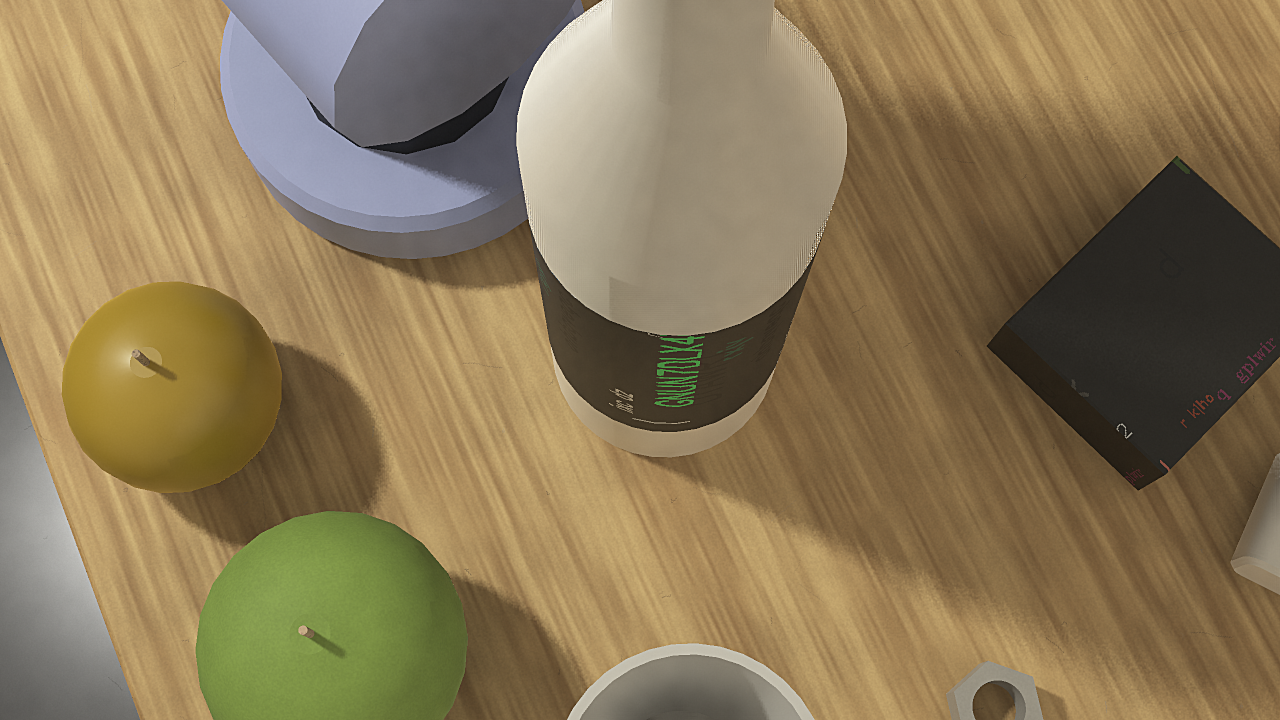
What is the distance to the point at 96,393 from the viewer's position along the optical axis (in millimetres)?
484

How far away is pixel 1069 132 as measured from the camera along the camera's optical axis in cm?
57.1

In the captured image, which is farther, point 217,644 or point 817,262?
point 817,262

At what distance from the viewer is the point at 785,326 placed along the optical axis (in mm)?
445

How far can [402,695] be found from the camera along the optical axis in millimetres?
457

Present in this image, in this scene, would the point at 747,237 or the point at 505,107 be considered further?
the point at 505,107

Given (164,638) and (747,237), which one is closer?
(747,237)

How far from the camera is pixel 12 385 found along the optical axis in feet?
4.069

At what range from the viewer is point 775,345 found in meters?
0.455

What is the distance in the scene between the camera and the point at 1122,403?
1.689 ft

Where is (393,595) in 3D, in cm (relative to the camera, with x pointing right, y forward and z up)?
(-7.0, 46.0, -6.7)

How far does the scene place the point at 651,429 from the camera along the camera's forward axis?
498 millimetres

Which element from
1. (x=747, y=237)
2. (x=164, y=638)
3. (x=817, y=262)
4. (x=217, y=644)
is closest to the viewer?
(x=747, y=237)

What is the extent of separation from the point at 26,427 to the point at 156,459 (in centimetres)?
81.2

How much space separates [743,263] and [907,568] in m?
0.207

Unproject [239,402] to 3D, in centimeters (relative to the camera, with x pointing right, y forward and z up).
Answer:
(-12.2, 49.2, -1.3)

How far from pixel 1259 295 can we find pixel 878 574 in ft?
0.504

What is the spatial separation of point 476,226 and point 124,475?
137mm

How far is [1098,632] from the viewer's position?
525 millimetres

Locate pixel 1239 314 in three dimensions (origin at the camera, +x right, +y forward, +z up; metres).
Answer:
(0.195, 0.523, 0.015)

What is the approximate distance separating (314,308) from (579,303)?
181mm

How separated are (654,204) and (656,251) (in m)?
0.014

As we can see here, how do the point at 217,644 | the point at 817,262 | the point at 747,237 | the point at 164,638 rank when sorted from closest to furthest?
the point at 747,237, the point at 217,644, the point at 164,638, the point at 817,262
